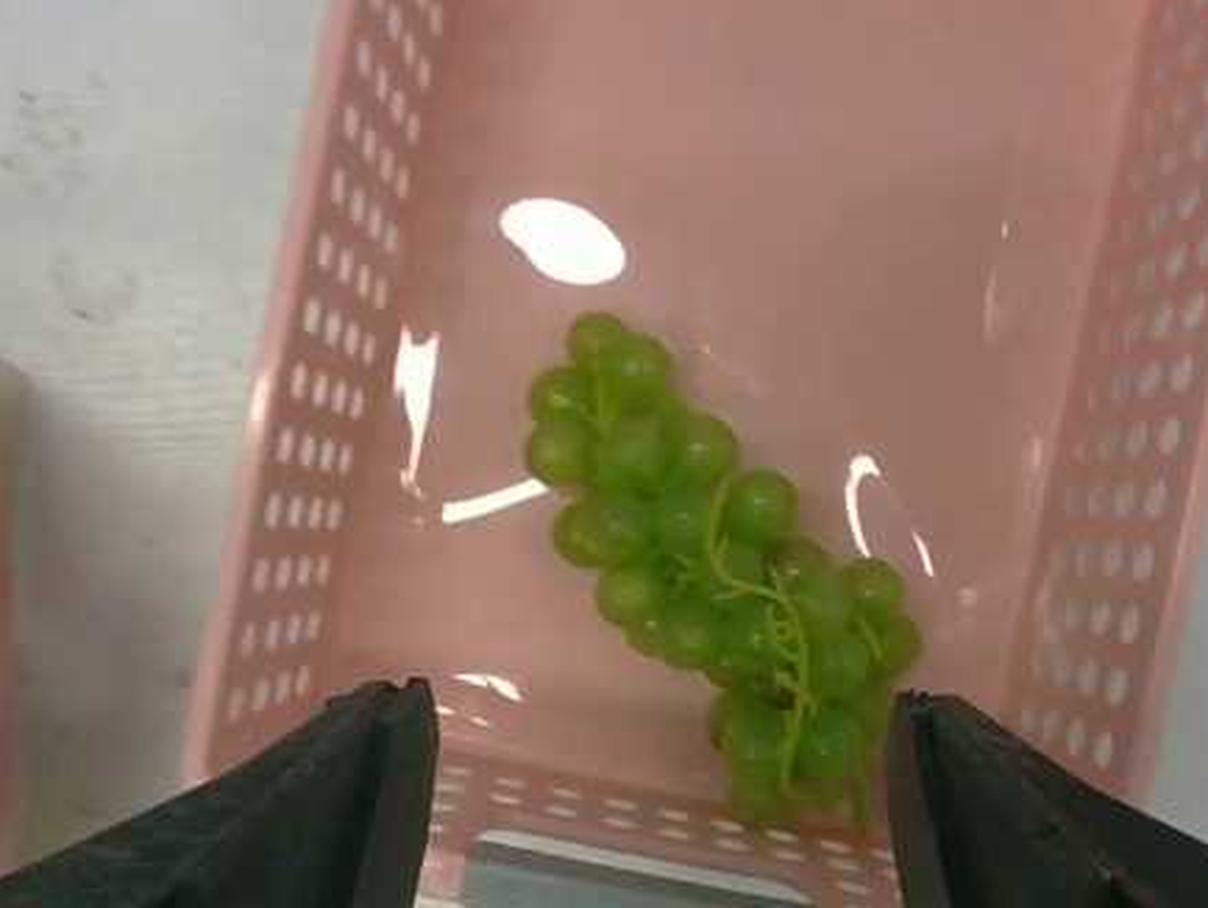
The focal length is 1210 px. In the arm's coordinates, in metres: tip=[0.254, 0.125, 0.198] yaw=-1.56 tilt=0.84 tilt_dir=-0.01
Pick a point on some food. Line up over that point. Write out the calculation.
Food: pixel (733, 603)
Going straight down, the gripper lands at: (646, 605)
Error right in the picture ~ 0.022 m
Error up in the picture ~ 0.001 m
Picture right, in the arm's axes = (cos(yaw), sin(yaw)) = (cos(-1.56), sin(-1.56)) = (0.011, -1.000)
Picture up, in the arm's axes = (-sin(yaw), cos(yaw)) = (1.000, 0.011)
Move = error right * picture right + error up * picture up = 0.022 * (0.011, -1.000) + 0.001 * (1.000, 0.011) = (0.001, -0.022) m
Goal = tip + move = (0.254, 0.125) + (0.001, -0.022) = (0.255, 0.103) m
Distance to move = sqrt(0.001**2 + (-0.022)**2) = 0.022 m
Lined up before the move (within 0.02 m)? 0.022 >= 0.02, so no
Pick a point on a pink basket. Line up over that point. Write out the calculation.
Pink basket: pixel (906, 101)
Going straight down, the gripper lands at: (646, 605)
Error right in the picture ~ 0.074 m
Error up in the picture ~ 0.142 m
Picture right, in the arm's axes = (cos(yaw), sin(yaw)) = (cos(-1.56), sin(-1.56)) = (0.011, -1.000)
Picture up, in the arm's axes = (-sin(yaw), cos(yaw)) = (1.000, 0.011)
Move = error right * picture right + error up * picture up = 0.074 * (0.011, -1.000) + 0.142 * (1.000, 0.011) = (0.143, -0.072) m
Goal = tip + move = (0.254, 0.125) + (0.143, -0.072) = (0.397, 0.053) m
Distance to move = sqrt(0.143**2 + (-0.072)**2) = 0.160 m
Lined up before the move (within 0.02 m)? 0.160 >= 0.02, so no
